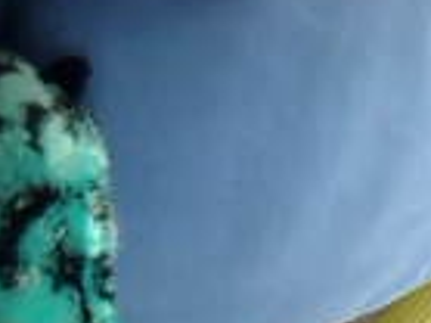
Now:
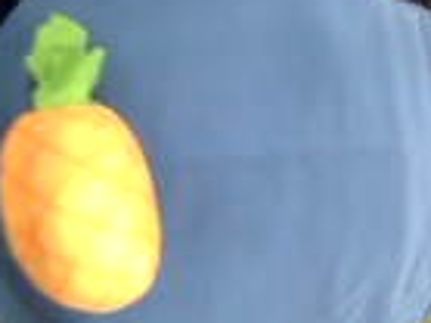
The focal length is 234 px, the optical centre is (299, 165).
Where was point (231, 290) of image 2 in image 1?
[386, 65]
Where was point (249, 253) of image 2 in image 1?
[412, 21]
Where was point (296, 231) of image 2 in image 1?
out of view
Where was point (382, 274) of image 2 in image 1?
out of view
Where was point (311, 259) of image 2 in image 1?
out of view
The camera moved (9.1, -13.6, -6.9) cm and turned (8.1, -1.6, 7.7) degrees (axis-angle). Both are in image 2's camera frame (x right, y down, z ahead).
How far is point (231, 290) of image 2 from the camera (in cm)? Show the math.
Same point in image 1: (386, 65)
Lens distortion: too large to triangulate
Depth by eye ≈ 17.0 cm
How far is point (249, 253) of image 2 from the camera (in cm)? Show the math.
Same point in image 1: (412, 21)
Lens distortion: too large to triangulate
Depth by eye ≈ 17.8 cm
